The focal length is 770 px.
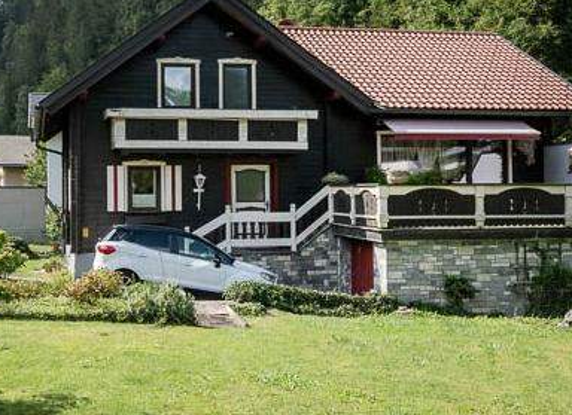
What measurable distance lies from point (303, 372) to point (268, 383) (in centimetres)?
73

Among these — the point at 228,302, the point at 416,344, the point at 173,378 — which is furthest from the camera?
the point at 228,302

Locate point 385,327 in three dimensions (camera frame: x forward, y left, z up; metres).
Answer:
(13.49, -1.69, -2.03)

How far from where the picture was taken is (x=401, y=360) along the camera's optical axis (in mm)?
10731

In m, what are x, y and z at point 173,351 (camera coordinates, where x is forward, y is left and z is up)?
(10.68, 1.55, -1.96)

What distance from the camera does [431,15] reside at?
129 ft

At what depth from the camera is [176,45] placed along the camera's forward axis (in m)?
20.2

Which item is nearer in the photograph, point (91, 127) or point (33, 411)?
point (33, 411)

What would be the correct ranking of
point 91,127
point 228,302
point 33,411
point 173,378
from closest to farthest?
point 33,411 < point 173,378 < point 228,302 < point 91,127

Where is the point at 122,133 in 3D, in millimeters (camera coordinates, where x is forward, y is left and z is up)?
(19321, 4178, 1920)

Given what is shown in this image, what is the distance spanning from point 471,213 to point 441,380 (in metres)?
8.23

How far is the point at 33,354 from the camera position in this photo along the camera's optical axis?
1021 centimetres

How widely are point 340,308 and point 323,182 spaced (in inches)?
239

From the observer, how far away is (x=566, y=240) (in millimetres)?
17941

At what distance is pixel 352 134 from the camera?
2175 centimetres

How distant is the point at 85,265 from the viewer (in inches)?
771

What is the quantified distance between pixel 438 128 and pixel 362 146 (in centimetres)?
216

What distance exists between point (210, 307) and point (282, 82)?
826 centimetres

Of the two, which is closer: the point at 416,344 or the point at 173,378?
the point at 173,378

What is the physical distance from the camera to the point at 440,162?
73.7 feet

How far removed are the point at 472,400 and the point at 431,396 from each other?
1.47 ft

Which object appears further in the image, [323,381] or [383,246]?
[383,246]

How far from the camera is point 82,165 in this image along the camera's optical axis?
19.7m
